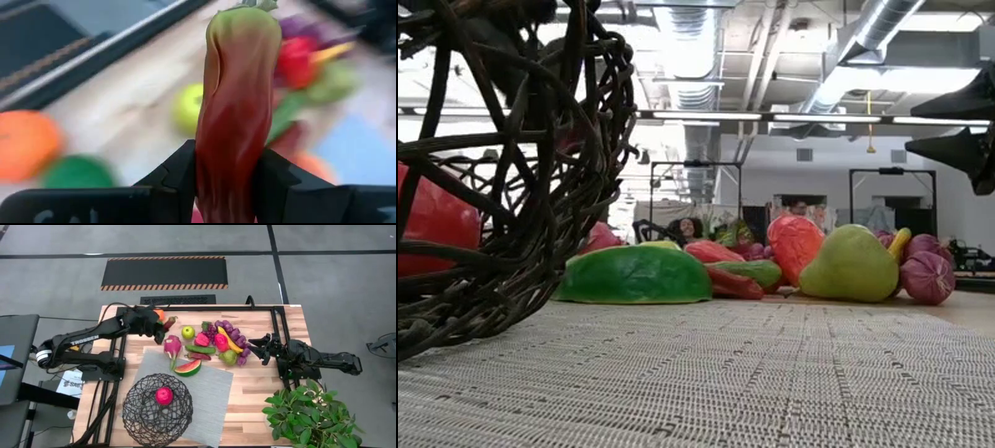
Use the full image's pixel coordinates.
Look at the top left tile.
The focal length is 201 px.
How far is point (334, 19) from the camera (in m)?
0.557
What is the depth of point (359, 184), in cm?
33.1
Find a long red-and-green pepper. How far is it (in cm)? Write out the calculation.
Pixel: (238, 93)
Edges: (200, 112), (271, 118)
Apparent size = √((271 − 200)² + (118 − 112)²) = 71 px
True size ≈ 2.9 cm
Distance from the camera = focal length × true size ÷ apparent size = 201 × 2.9 ÷ 71 = 8.2 cm
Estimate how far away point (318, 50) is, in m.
0.383
